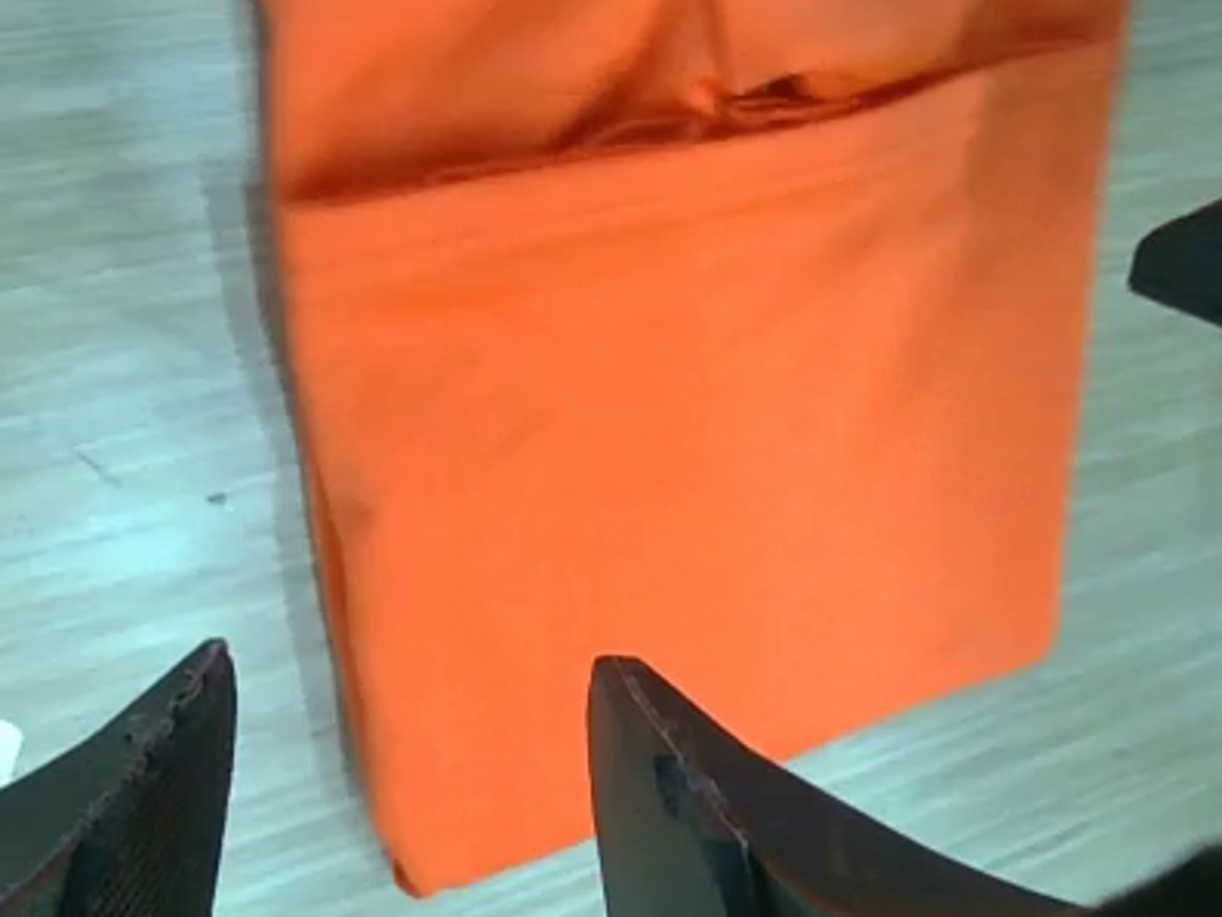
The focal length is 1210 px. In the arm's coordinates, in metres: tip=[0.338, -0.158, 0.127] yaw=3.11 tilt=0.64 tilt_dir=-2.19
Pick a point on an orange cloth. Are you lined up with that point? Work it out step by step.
Orange cloth: at (684, 90)
Where the gripper would land if lowered straight down: (207, 426)
Error right in the picture ≈ 0.094 m
Error up in the picture ≈ 0.066 m
Picture right, in the arm's axes = (cos(yaw), sin(yaw)) = (cos(3.11), sin(3.11)) = (-1.000, 0.032)
Picture up, in the arm's axes = (-sin(yaw), cos(yaw)) = (-0.032, -1.000)
Move = error right × picture right + error up × picture up = 0.094 × (-1.000, 0.032) + 0.066 × (-0.032, -1.000) = (-0.096, -0.063) m
New position = tip + move = (0.338, -0.158) + (-0.096, -0.063) = (0.242, -0.221) m
Length of the move = √((-0.096)² + (-0.063)²) = 0.115 m
Lined up (within 0.02 m)? 0.115 ≥ 0.02, so no
